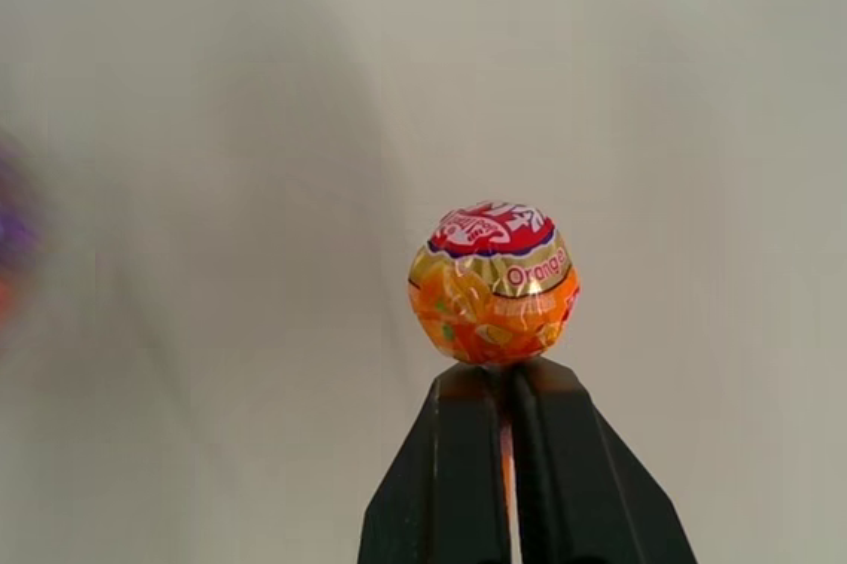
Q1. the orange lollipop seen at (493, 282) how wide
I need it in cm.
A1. Approx. 2.6 centimeters.

